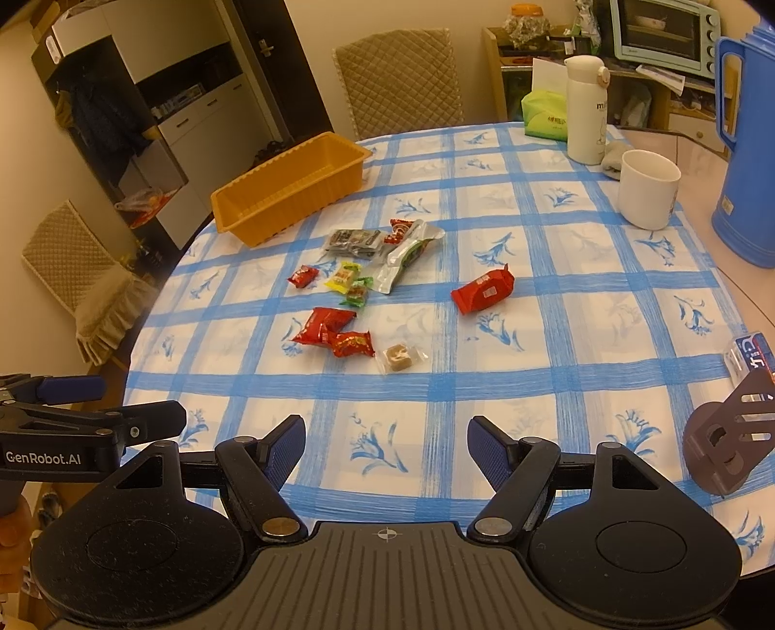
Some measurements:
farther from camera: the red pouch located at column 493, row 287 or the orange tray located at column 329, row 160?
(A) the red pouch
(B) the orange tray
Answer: B
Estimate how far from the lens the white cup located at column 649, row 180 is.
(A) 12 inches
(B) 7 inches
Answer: A
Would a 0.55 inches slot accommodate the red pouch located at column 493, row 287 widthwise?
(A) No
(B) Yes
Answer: A
